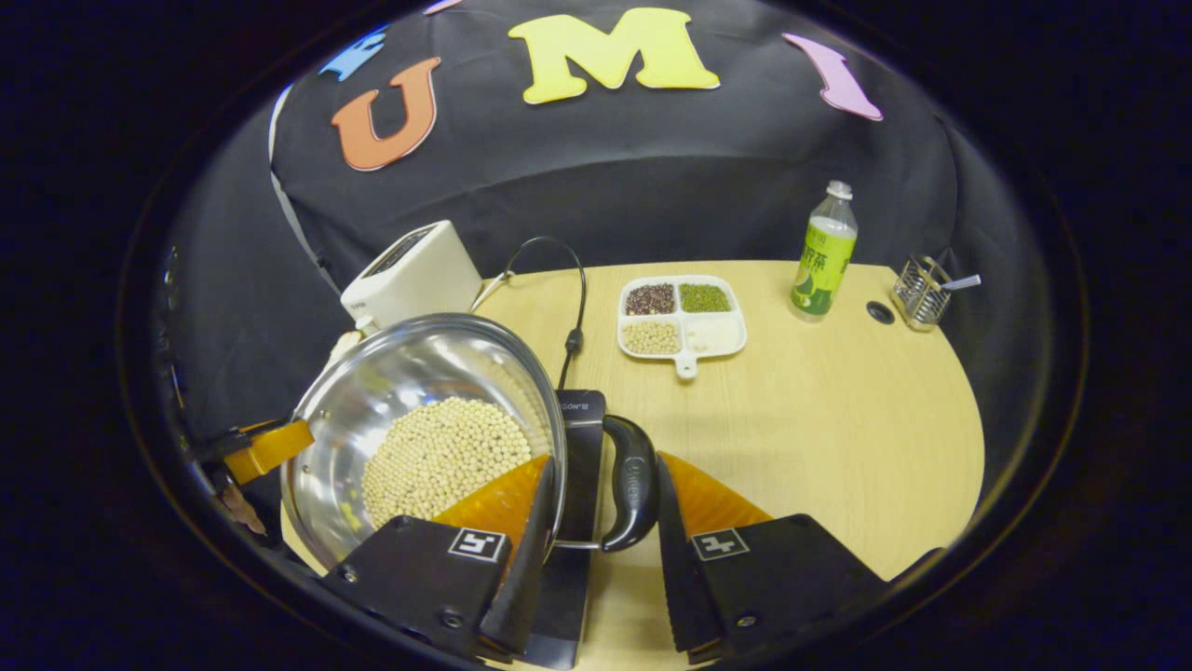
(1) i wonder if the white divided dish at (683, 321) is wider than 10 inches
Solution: No.
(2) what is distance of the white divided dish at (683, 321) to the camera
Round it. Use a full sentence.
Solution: Relative to the camera, the white divided dish at (683, 321) sits at a depth of 14 inches.
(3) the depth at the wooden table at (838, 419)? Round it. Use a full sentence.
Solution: The wooden table at (838, 419) sits 9 inches from the camera.
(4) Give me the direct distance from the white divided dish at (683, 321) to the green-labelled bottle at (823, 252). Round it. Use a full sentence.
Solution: distance from the white divided dish at (683, 321) to the green-labelled bottle at (823, 252) is roughly 8 inches
